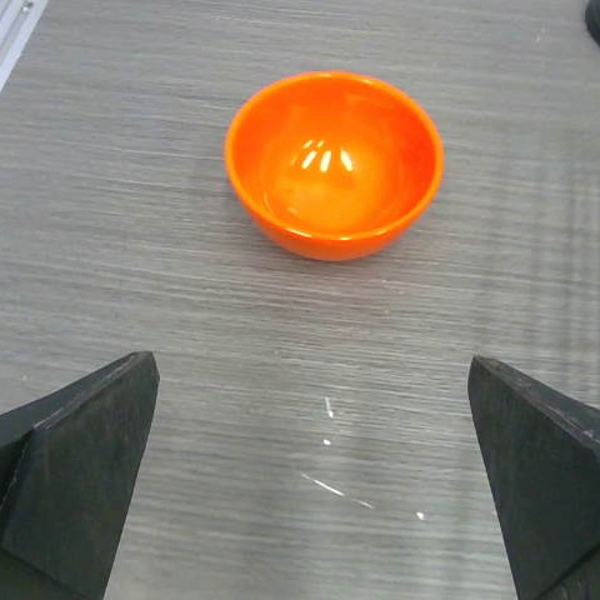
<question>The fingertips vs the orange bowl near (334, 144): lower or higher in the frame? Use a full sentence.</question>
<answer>The fingertips are lower in the frame.</answer>
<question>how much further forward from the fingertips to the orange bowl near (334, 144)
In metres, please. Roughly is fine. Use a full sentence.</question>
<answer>The approach-axis offset between the TCP and the orange bowl near (334, 144) is 0.19 m.</answer>
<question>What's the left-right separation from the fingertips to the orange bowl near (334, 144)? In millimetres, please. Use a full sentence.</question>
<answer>To line the gripper up with the orange bowl near (334, 144), it needs to move 11 mm to the right.</answer>
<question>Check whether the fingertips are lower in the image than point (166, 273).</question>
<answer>Yes.</answer>
